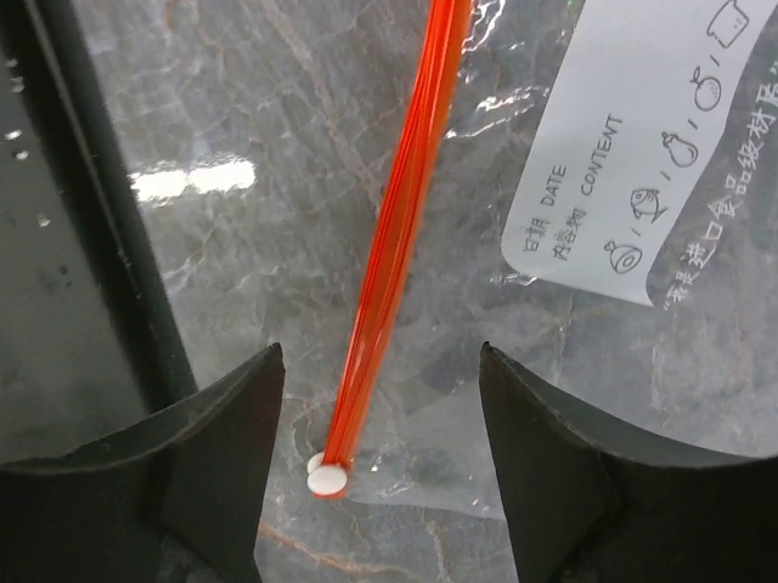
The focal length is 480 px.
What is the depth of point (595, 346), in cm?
17.9
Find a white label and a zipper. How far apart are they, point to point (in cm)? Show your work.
White label: at (633, 122), depth ~ 14.3 cm
Zipper: at (446, 21), depth ~ 12.7 cm
Difference across the image ~ 6.3 cm
Depth difference = 14.3 - 12.7 = 1.6 cm
Total distance = sqrt(difference across the image**2 + depth difference**2) = sqrt(6.3**2 + 1.6**2) = 6.5 cm
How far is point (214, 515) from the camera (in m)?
0.089
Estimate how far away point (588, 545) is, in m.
0.072
